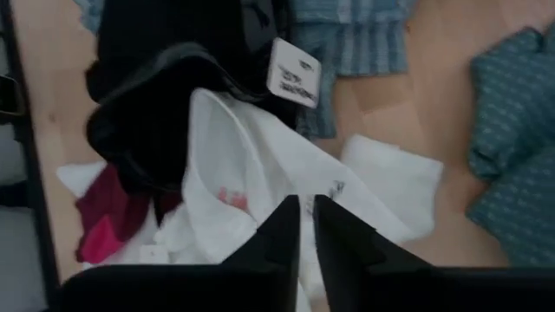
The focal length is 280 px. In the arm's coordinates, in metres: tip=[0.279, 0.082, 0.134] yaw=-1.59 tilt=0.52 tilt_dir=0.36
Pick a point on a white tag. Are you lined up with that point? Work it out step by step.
White tag: pixel (293, 73)
Where the gripper would land: (325, 197)
Error right in the picture ~ -0.017 m
Error up in the picture ~ 0.085 m
Picture right, in the arm's axes = (cos(yaw), sin(yaw)) = (cos(-1.59), sin(-1.59)) = (-0.019, -1.000)
Picture up, in the arm's axes = (-sin(yaw), cos(yaw)) = (1.000, -0.019)
Move = error right * picture right + error up * picture up = -0.017 * (-0.019, -1.000) + 0.085 * (1.000, -0.019) = (0.085, 0.015) m
Target = tip + move = (0.279, 0.082) + (0.085, 0.015) = (0.364, 0.097) m
Length of the move = sqrt(0.085**2 + 0.015**2) = 0.086 m
Lined up (within 0.02 m)? 0.086 >= 0.02, so no
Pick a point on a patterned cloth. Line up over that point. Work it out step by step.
Patterned cloth: pixel (512, 154)
Where the gripper would land: (325, 197)
Error right in the picture ~ 0.134 m
Error up in the picture ~ 0.032 m
Picture right, in the arm's axes = (cos(yaw), sin(yaw)) = (cos(-1.59), sin(-1.59)) = (-0.019, -1.000)
Picture up, in the arm's axes = (-sin(yaw), cos(yaw)) = (1.000, -0.019)
Move = error right * picture right + error up * picture up = 0.134 * (-0.019, -1.000) + 0.032 * (1.000, -0.019) = (0.029, -0.135) m
Target = tip + move = (0.279, 0.082) + (0.029, -0.135) = (0.308, -0.053) m
Length of the move = sqrt(0.029**2 + (-0.135)**2) = 0.138 m
Already lined up (within 0.02 m)? 0.138 >= 0.02, so no
